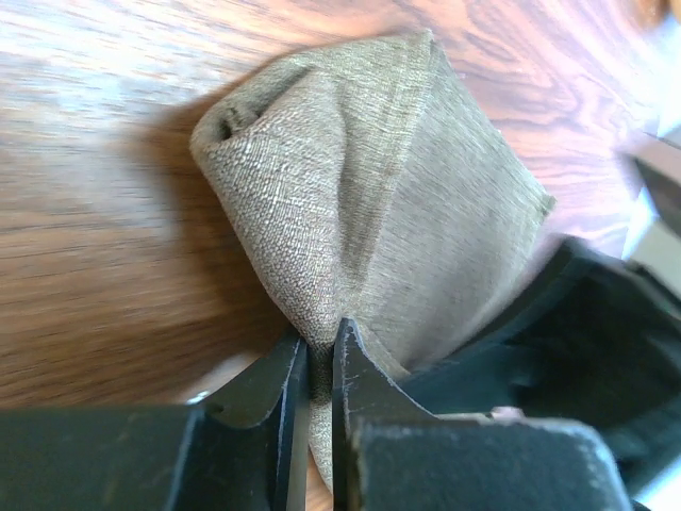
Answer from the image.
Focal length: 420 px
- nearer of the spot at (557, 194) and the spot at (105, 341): the spot at (105, 341)
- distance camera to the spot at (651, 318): 14 cm
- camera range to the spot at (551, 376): 18 cm
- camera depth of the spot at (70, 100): 9 cm
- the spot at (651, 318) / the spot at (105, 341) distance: 18 cm
